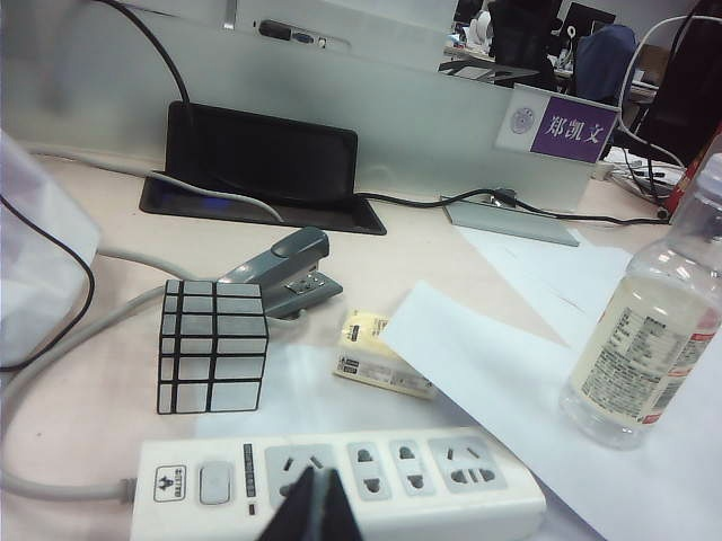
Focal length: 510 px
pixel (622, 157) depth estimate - 112.1 cm.
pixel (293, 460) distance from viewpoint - 24.8 cm.
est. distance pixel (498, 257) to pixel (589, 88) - 328.1 cm.
